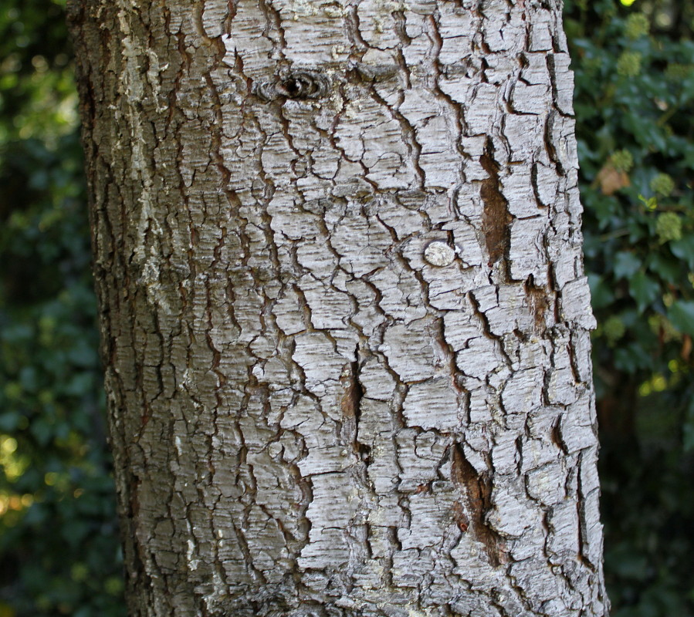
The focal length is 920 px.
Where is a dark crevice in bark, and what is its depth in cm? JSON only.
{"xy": [493, 208], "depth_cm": 77.9}
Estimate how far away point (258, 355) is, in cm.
77.0
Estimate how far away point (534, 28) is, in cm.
79.5
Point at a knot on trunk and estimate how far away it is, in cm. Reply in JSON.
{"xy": [294, 86], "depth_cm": 74.5}
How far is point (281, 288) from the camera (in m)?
0.760
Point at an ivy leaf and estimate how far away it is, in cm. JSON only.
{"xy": [643, 290], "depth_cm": 117.6}
